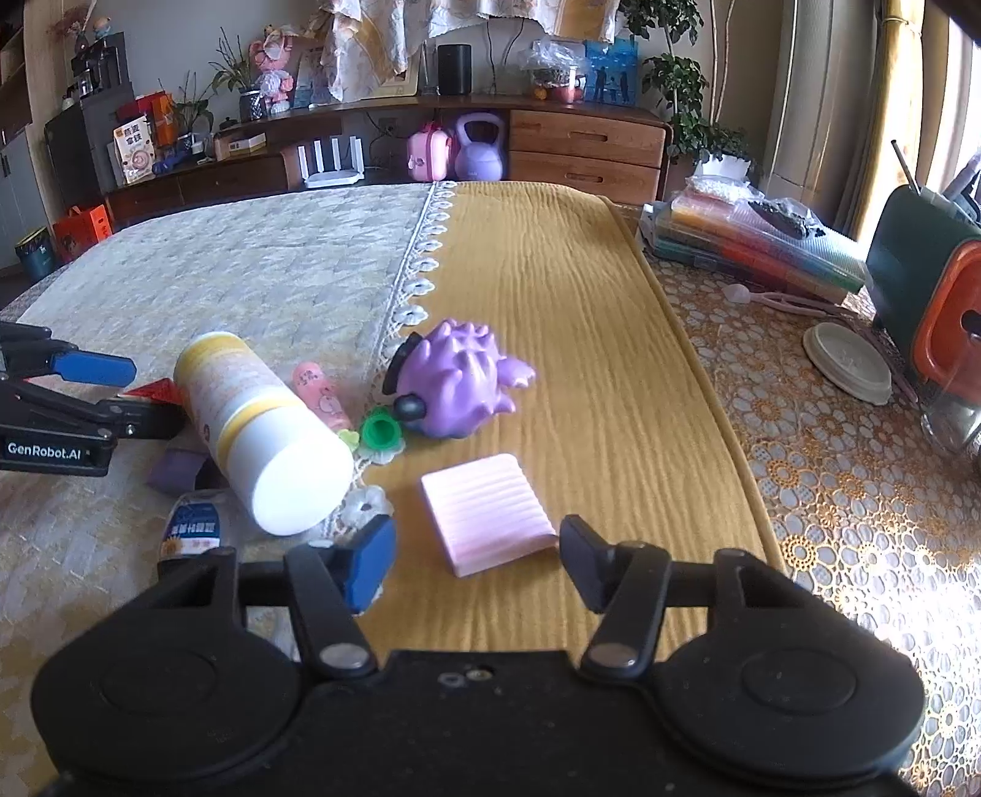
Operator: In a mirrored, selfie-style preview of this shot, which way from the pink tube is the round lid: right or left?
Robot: left
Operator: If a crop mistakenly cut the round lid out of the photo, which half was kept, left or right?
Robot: left
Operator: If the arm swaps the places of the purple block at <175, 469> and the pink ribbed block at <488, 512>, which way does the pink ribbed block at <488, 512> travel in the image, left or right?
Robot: left
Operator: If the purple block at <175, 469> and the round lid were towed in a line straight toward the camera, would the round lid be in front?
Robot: no
